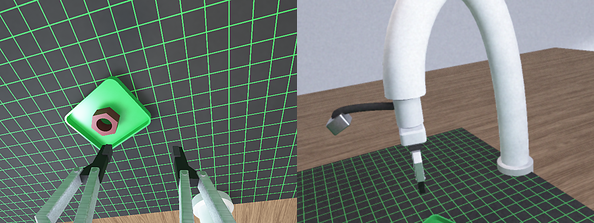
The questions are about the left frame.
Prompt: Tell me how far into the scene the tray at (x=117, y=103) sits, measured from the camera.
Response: 24.5 cm

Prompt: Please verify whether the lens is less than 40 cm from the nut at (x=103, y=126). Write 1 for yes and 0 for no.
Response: 1

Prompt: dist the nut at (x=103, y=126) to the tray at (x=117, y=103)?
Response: 4.6 cm

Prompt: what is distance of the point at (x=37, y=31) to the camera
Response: 20.2 cm

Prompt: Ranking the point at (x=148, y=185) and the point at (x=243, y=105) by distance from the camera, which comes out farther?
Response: the point at (x=148, y=185)

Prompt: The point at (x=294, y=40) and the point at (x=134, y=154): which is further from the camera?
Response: the point at (x=134, y=154)

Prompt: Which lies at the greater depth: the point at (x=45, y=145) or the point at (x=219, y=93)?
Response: the point at (x=45, y=145)

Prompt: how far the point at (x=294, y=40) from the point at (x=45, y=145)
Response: 42.4 cm

